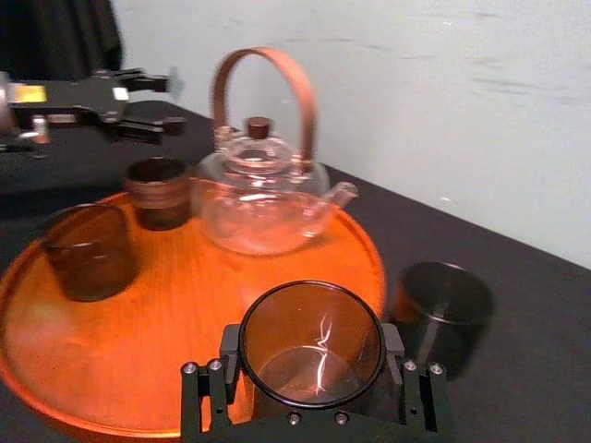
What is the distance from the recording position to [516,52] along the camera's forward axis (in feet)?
1.206

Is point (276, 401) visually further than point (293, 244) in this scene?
No

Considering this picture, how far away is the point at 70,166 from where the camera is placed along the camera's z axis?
21.44 inches

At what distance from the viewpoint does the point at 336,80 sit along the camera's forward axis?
0.532 metres

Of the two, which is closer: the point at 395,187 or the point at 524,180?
the point at 524,180

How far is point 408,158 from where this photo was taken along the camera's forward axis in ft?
1.633

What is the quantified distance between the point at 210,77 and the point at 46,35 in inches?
19.47

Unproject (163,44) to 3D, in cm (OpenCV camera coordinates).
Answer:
(-30.3, -41.4, 81.8)

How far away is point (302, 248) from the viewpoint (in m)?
0.390

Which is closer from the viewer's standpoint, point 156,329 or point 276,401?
point 276,401

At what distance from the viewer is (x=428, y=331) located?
0.249 m

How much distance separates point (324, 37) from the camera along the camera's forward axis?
1.700 ft

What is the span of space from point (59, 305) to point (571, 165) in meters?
0.505

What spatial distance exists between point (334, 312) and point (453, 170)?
343 millimetres

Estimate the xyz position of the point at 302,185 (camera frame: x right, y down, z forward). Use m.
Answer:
(0.005, -0.040, 0.348)

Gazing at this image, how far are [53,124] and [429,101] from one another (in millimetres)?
418

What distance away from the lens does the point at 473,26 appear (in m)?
0.386

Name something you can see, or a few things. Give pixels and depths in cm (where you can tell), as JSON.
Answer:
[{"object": "tray", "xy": [186, 305], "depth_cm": 31.2}, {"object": "spare glass", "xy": [442, 309]}]
